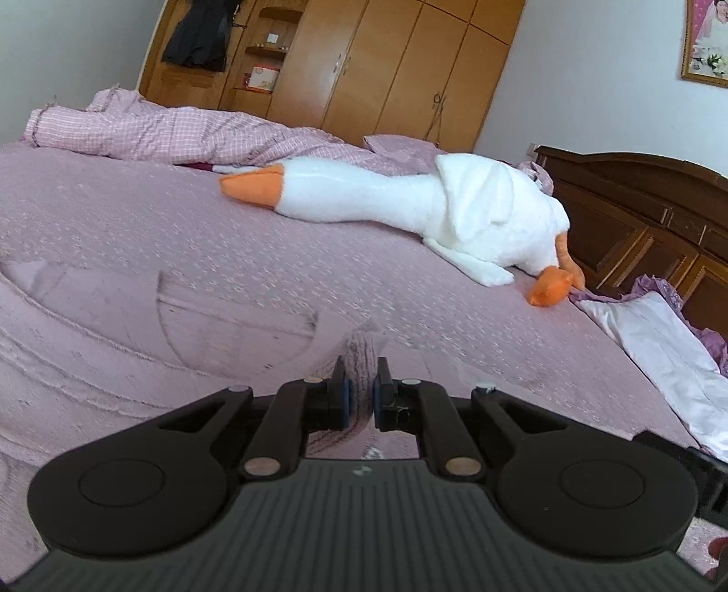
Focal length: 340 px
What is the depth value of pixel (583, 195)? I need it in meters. Roughly 1.30 m
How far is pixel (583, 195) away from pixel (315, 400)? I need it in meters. Roughly 1.65 m
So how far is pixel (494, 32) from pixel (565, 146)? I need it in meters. Roughly 1.46 m
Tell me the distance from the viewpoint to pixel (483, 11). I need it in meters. Roughly 2.05 m
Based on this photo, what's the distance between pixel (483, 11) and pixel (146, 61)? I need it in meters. Roughly 3.20 m
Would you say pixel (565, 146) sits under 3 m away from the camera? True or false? True
